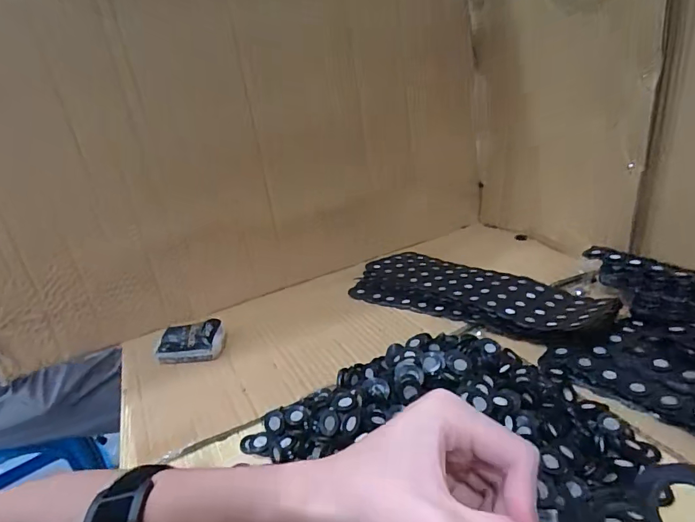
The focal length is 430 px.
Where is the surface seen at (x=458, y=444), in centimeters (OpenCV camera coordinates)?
(5.2, 8.6, 20.0)

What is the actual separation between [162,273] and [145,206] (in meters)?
0.085

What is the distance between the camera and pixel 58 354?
1.605 feet

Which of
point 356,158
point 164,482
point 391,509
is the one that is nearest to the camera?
point 391,509

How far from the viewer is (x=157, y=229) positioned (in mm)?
528

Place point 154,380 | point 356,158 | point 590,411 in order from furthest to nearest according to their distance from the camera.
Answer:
1. point 356,158
2. point 154,380
3. point 590,411

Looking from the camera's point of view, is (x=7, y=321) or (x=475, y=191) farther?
(x=475, y=191)

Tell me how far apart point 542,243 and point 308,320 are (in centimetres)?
37.7

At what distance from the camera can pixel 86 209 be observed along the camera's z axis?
50.8cm

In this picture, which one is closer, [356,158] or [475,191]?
[356,158]

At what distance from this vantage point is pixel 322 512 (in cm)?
19.2

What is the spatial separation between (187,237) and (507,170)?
0.515m

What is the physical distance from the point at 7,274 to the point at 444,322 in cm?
47.2

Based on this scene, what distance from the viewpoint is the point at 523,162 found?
27.49 inches

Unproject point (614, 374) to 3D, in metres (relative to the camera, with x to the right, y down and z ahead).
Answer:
(0.230, 0.098, 0.368)

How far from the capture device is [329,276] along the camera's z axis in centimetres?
62.3

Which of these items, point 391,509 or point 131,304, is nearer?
point 391,509

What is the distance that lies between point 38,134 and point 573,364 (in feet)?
1.985

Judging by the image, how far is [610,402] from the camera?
0.346 metres

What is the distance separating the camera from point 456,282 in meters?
0.537

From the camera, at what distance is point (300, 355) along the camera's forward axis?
45.0cm

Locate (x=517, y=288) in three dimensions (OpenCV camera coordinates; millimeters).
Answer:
(203, 32, 511)

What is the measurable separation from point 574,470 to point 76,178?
0.564 metres
